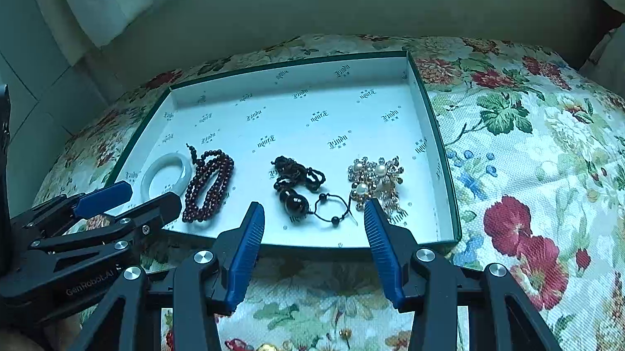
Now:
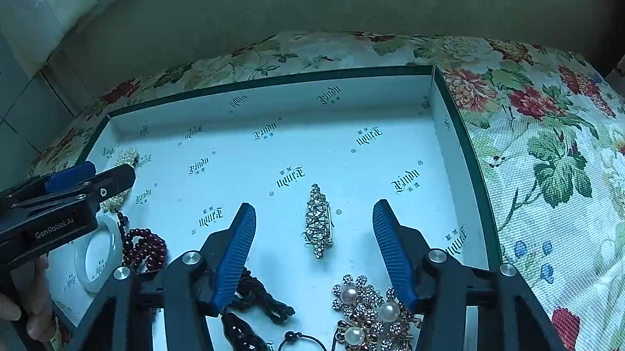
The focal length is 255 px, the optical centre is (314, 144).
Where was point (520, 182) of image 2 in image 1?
[469, 119]
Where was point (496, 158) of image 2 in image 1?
[451, 106]
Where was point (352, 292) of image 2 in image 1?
[359, 165]
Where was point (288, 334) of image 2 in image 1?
[321, 195]
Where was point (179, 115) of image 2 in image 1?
[235, 86]
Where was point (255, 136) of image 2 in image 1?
[294, 97]
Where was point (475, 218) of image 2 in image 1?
[428, 124]
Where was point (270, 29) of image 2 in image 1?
[294, 33]
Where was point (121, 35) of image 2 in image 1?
[163, 33]
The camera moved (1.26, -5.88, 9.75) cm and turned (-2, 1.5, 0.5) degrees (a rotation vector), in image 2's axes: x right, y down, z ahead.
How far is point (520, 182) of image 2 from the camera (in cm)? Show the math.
Match in image 1: (469, 119)
Lens distortion: too large to triangulate
Depth by eye ~ 12.4 cm
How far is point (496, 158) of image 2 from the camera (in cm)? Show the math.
Match in image 1: (451, 106)
Lens distortion: too large to triangulate
Depth by eye ~ 14.0 cm
